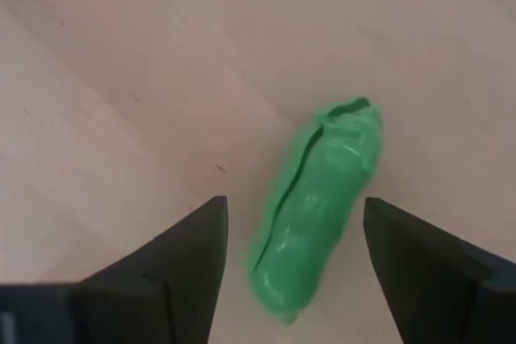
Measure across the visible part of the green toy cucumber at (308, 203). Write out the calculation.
True span ~ 9.4 cm
Endpoints: (259, 303), (362, 96)
Span in pixels = sqrt((362 - 259)**2 + (303 - 96)**2) = 231 px
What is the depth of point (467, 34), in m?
0.143
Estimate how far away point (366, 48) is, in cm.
14.6
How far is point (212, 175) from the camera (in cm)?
15.3
